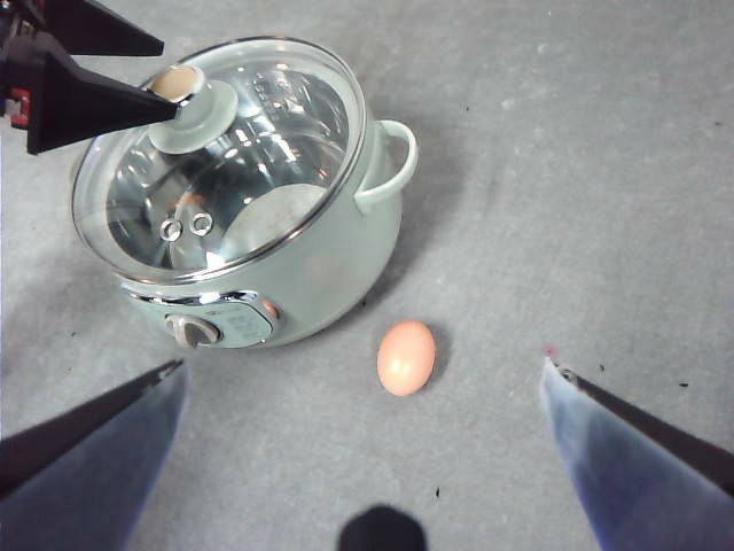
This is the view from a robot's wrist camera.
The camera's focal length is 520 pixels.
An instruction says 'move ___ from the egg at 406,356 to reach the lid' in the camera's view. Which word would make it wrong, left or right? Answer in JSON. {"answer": "right"}
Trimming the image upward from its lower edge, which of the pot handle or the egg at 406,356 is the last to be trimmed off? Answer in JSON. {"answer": "the pot handle"}
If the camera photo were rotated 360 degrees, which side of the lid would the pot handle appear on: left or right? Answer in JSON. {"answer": "right"}
